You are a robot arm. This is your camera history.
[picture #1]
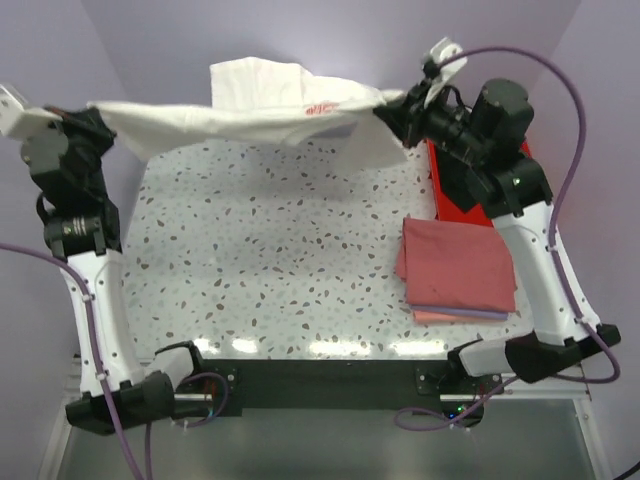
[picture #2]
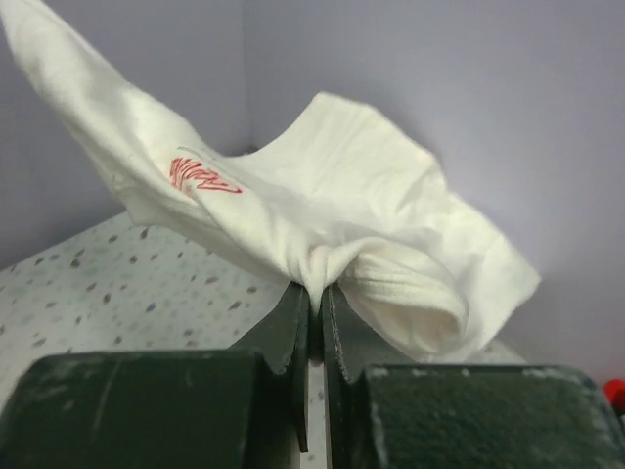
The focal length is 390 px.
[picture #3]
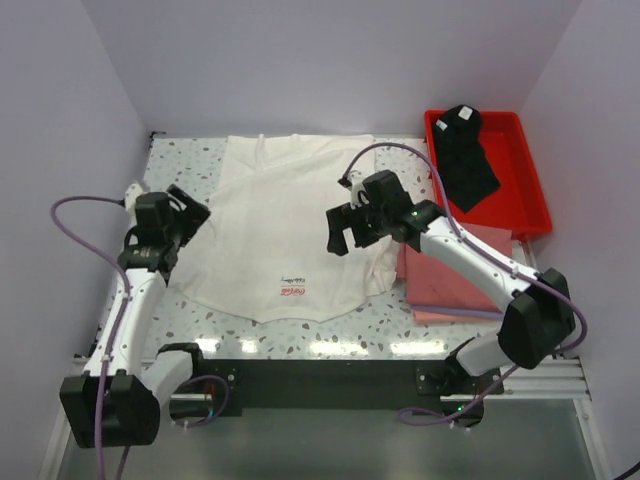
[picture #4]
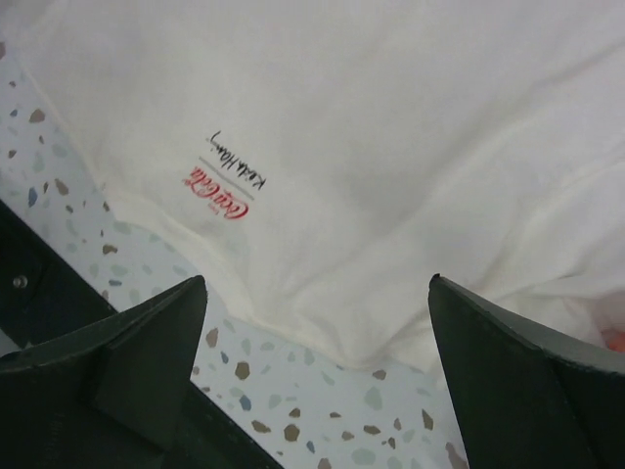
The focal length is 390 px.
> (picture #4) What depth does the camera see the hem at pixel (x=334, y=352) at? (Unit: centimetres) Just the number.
31.5
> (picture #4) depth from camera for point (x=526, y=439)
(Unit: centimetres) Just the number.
7.8
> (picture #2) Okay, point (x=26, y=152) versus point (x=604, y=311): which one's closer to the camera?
point (x=604, y=311)
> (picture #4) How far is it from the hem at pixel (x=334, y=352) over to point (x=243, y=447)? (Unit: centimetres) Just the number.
13.8
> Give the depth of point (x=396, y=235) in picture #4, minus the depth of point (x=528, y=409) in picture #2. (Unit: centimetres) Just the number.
25.4
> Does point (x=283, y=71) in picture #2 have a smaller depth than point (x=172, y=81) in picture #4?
no
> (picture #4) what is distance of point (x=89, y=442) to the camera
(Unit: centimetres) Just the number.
7.5
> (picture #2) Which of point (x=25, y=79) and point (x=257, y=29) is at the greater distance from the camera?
point (x=257, y=29)
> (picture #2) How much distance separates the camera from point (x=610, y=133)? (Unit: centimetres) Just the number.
41.5
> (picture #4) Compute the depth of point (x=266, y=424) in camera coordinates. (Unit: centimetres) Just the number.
34.7
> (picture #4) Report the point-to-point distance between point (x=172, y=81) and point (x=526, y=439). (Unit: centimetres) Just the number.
34.3
